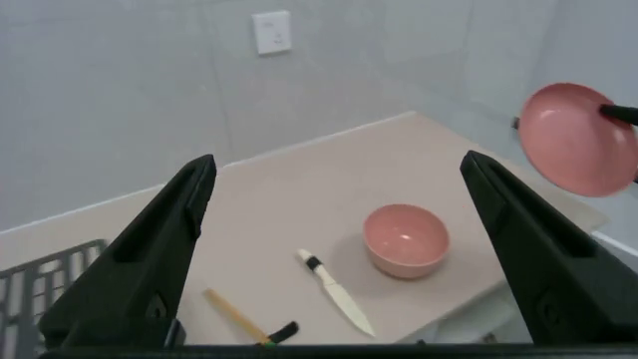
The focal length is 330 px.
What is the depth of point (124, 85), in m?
0.681
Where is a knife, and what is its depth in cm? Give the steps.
Position in the image: (340, 295)
Edges: (299, 249), (373, 335)
Apparent span = √((373 - 299)² + (335 - 249)²) = 113 px
Actual span ≈ 20.3 cm
Distance from the camera = focal length · actual span / apparent span = 330 · 20.3 / 113 = 59.3 cm
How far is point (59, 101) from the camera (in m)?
0.644
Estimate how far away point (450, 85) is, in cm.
112.9
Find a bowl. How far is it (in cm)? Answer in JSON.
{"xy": [406, 234], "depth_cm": 62.7}
